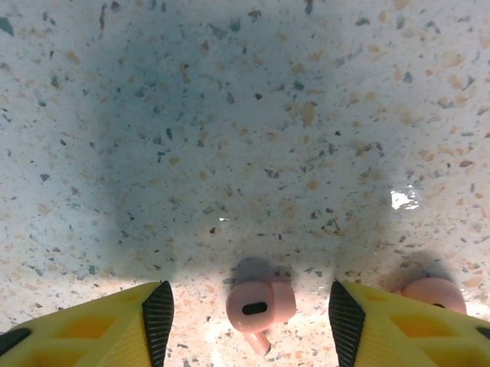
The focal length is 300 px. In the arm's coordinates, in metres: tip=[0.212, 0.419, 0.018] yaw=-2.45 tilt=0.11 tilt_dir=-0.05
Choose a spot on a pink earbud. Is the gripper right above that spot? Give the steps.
Pink earbud: pixel (257, 305)
Going straight down, the gripper lands at: (250, 297)
Gap right in the image: about 0.002 m
Gap up in the image: about 0.001 m
Image right, in the arm's axes = (cos(yaw), sin(yaw)) = (cos(-2.45), sin(-2.45)) = (-0.770, -0.638)
Image up, in the arm's axes = (-sin(yaw), cos(yaw)) = (0.638, -0.770)
Move = gap right * image right + gap up * image up = 0.002 * (-0.770, -0.638) + 0.001 * (0.638, -0.770) = (-0.001, -0.002) m
New position = tip + move = (0.212, 0.419) + (-0.001, -0.002) = (0.211, 0.417) m
Distance to move = sqrt((-0.001)^2 + (-0.002)^2) = 0.002 m
Lined up (within 0.02 m)? 0.002 < 0.02, so yes
